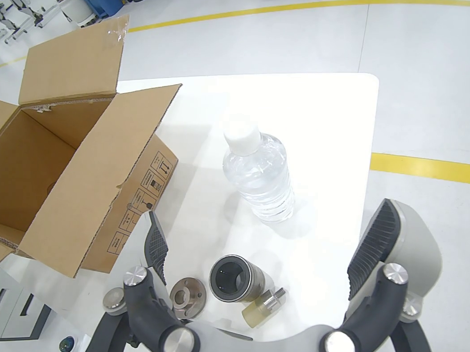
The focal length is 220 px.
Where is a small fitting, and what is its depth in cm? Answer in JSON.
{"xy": [266, 304], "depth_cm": 25.7}
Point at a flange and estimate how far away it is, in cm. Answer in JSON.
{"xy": [187, 295], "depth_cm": 28.7}
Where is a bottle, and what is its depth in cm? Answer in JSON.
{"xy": [258, 178], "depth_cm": 20.8}
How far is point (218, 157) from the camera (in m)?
0.408
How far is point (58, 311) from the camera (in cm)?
34.8
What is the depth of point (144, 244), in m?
0.091
